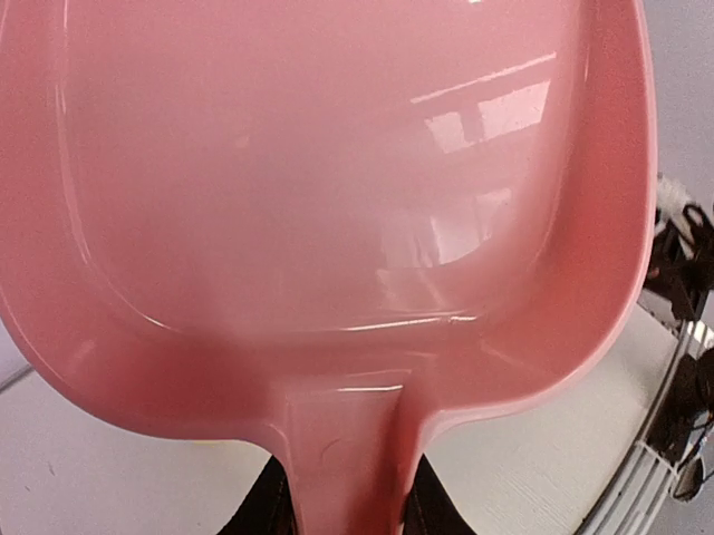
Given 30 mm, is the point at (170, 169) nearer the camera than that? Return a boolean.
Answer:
false
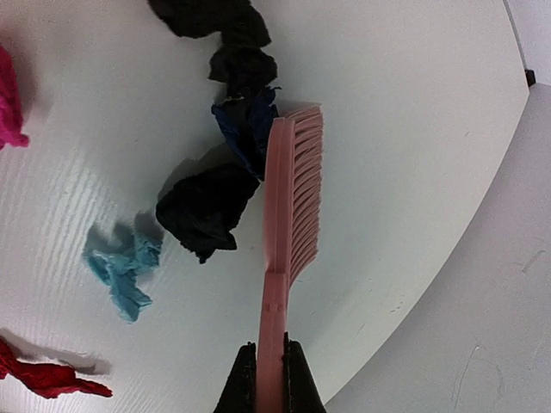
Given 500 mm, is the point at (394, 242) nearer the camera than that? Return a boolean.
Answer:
true
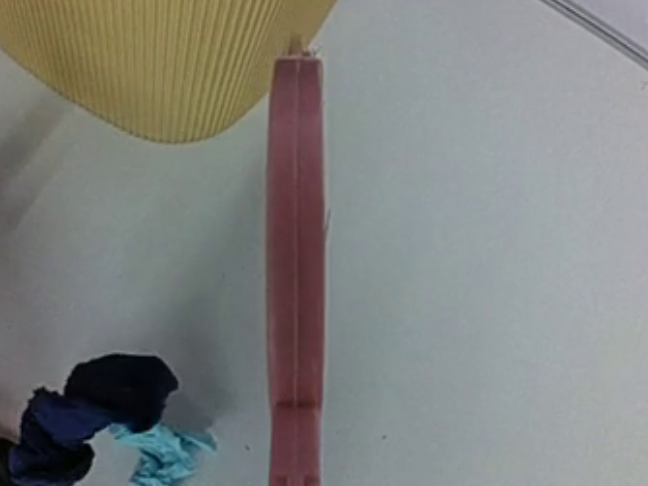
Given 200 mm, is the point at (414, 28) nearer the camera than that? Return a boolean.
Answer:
false
